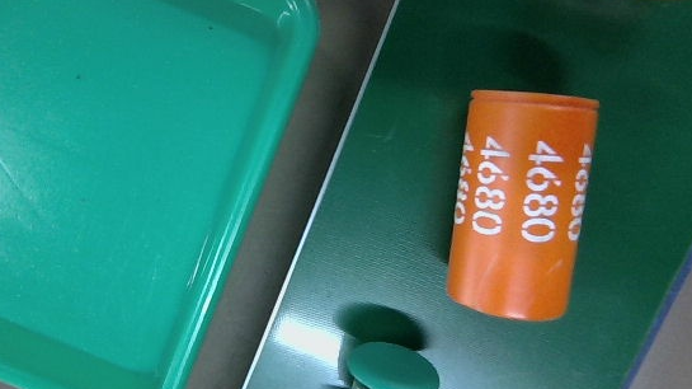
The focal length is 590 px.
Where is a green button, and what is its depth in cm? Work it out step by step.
Location: (395, 373)
Endpoints: (348, 361), (438, 383)
Span in the image = sqrt((438 - 348)**2 + (383 - 361)**2) = 93 px
Real span ~ 3.7 cm
Distance from the camera = focal length * real span / span in the image = 590 * 3.7 / 93 = 23.5 cm
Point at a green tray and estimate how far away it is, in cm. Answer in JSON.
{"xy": [119, 55], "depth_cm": 30.8}
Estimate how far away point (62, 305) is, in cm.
33.1
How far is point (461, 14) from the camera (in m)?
0.232
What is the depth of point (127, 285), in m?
0.328
